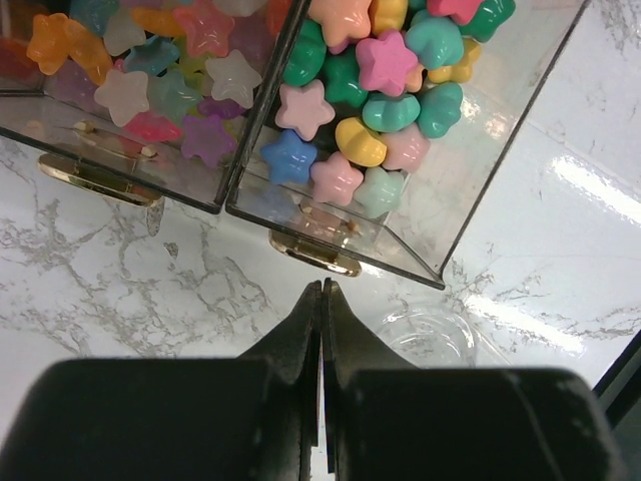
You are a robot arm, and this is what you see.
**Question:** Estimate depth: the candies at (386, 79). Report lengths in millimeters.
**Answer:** 146 mm or so.

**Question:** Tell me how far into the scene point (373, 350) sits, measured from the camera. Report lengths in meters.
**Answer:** It's roughly 0.084 m from the lens.

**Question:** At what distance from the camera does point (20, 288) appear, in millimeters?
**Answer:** I'd say 179 mm.

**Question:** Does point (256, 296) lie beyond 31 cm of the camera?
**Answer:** no

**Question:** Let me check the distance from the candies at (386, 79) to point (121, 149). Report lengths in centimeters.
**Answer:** Around 9.7 cm, point to point.

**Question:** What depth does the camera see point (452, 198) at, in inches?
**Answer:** It's 7.9 in away.

